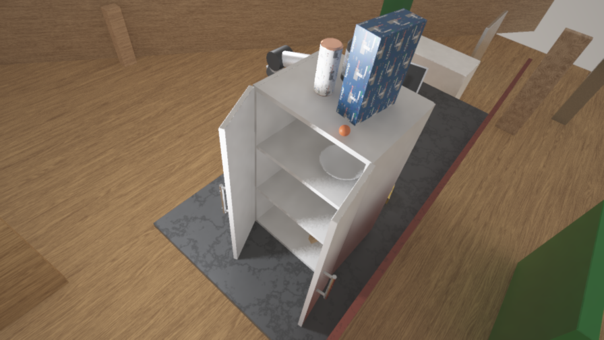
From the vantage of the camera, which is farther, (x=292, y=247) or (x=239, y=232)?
(x=292, y=247)

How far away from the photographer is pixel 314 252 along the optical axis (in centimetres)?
124.5

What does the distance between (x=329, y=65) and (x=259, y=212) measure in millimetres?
711

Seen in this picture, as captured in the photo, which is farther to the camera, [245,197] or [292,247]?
[292,247]

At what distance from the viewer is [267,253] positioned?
4.056ft

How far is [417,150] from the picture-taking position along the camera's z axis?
1.699 m

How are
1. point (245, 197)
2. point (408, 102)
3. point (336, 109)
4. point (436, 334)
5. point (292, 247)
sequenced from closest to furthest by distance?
point (336, 109), point (408, 102), point (245, 197), point (292, 247), point (436, 334)

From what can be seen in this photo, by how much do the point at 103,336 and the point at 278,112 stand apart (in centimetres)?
167.6

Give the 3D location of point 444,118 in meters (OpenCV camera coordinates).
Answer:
(0.830, -0.300, 1.905)

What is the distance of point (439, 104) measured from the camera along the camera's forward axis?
1.989 meters

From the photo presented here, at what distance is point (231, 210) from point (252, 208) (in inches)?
9.86

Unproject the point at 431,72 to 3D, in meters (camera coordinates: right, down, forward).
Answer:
(1.000, -0.754, 2.534)

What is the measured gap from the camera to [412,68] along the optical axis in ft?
6.237

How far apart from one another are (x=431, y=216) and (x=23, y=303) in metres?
2.645

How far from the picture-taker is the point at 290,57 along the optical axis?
1.277 m

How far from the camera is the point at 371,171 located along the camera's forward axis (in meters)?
0.689

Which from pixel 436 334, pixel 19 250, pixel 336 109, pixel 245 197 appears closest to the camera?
pixel 336 109

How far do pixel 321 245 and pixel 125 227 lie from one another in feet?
5.206

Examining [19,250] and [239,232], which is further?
[19,250]

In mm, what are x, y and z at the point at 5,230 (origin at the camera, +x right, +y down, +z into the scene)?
(-1326, 270, 1464)

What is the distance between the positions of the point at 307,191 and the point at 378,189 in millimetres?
305

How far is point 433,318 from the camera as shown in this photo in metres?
2.032

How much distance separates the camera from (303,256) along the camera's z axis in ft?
4.040
